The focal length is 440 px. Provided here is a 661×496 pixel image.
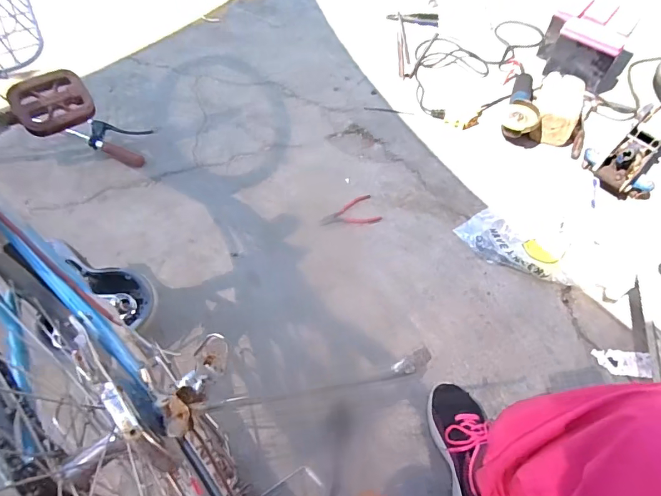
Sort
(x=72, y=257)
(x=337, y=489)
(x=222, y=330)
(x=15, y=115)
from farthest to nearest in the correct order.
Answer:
(x=222, y=330)
(x=72, y=257)
(x=337, y=489)
(x=15, y=115)

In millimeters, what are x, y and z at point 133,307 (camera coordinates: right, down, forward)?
(-357, 109, 822)

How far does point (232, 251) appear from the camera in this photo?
103.7 centimetres

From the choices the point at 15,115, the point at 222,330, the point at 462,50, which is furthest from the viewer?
the point at 462,50

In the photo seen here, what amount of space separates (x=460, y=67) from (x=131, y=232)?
3.521ft

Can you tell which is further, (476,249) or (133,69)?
(133,69)

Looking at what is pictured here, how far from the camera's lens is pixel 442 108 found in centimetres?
125.8

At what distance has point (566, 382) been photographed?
0.84m

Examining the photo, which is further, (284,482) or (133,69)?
(133,69)

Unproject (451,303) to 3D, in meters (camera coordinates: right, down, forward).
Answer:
(0.265, 0.121, 0.955)

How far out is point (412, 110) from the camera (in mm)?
1272

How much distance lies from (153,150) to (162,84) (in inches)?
10.69

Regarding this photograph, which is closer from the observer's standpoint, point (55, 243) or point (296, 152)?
point (55, 243)

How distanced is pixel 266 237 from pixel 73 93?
1.683ft

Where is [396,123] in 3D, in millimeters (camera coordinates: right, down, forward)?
(191, -356, 1257)

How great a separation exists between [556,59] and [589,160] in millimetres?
413

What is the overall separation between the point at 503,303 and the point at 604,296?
223 millimetres

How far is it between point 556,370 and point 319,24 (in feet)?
4.25

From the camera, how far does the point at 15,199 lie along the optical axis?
1.06 m

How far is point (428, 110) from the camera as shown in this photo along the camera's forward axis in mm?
1266

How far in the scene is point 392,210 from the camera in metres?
1.07

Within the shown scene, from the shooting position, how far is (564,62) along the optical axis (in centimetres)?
131.0

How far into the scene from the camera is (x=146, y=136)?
1.23 m
